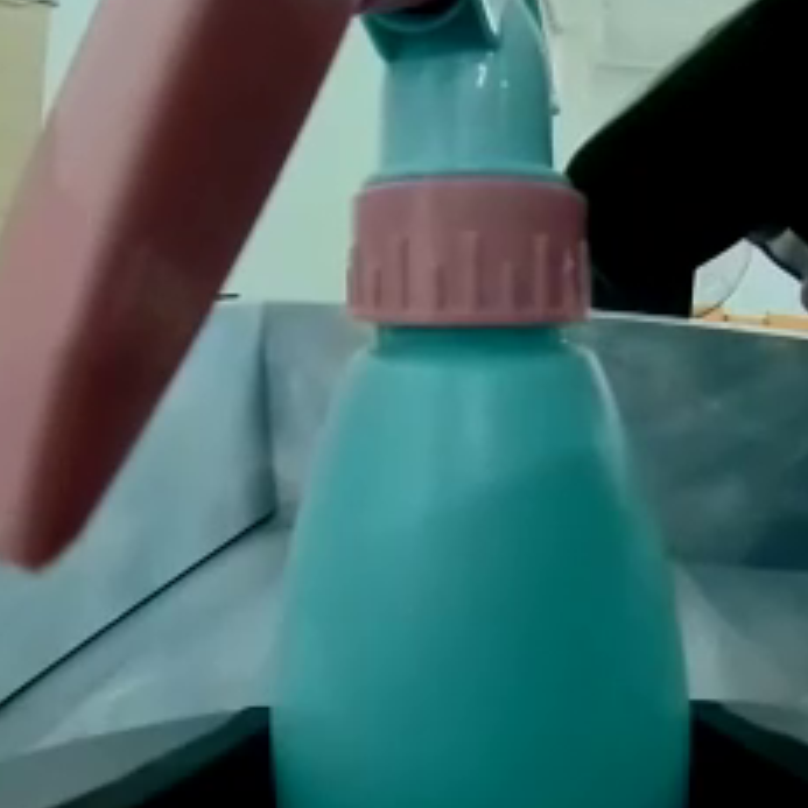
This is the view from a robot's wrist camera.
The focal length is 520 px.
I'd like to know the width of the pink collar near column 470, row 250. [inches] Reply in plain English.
Width-wise, the pink collar near column 470, row 250 comes in at 0.7 inches.
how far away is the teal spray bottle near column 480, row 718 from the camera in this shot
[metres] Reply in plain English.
The teal spray bottle near column 480, row 718 sits 0.056 metres from the camera.
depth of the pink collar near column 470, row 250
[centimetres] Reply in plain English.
The pink collar near column 470, row 250 lies at roughly 5.7 centimetres from the camera.
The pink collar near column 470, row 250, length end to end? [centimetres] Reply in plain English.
Physically, the pink collar near column 470, row 250 is about 2.8 centimetres in length.
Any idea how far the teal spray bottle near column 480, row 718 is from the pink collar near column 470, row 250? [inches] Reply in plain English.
From the teal spray bottle near column 480, row 718 to the pink collar near column 470, row 250 it is 2.1 inches.
